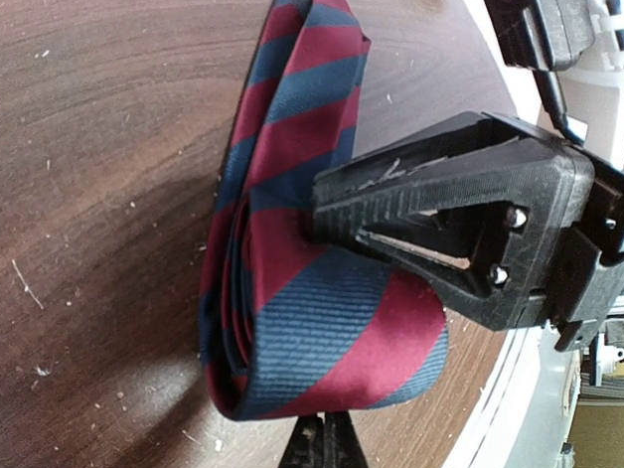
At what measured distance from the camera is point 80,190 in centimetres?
9.3

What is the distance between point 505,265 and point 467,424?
201mm

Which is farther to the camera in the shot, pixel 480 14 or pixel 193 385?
pixel 480 14

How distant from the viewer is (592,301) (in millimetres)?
78

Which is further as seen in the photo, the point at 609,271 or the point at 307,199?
the point at 307,199

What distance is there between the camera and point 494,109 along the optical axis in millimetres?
368

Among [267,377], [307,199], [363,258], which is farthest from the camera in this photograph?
[307,199]

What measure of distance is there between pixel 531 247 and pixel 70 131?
0.155 m

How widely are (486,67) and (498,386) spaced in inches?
16.33

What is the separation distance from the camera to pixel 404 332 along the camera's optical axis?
0.260 feet

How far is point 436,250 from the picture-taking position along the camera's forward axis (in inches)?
5.71

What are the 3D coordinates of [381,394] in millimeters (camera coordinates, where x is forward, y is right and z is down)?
(78, 18, 41)

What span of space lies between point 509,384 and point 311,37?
1.148 feet

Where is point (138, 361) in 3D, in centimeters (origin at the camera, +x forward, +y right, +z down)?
(9.6, -5.8, 4.2)

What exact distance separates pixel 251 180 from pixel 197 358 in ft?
0.233

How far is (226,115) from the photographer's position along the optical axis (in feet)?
0.432

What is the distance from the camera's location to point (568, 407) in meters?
0.475

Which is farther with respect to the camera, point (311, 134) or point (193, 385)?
point (311, 134)

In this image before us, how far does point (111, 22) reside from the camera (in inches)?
4.02

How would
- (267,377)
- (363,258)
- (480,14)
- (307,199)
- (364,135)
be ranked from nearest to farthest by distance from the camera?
(267,377), (363,258), (307,199), (364,135), (480,14)

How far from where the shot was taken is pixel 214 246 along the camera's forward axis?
11.9 centimetres

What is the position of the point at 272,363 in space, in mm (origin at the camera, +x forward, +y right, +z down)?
(69, -9, 28)

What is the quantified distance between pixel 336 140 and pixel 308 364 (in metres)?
0.115
